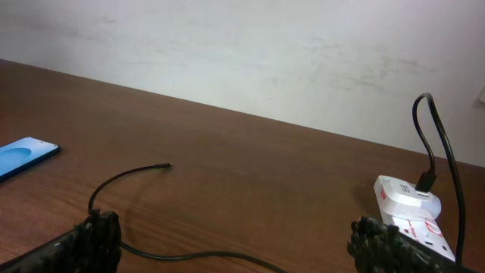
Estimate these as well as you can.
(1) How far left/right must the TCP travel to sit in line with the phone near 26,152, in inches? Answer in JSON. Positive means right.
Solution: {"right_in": -13.3}
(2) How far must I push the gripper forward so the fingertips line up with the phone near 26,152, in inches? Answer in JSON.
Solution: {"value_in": 10.4}
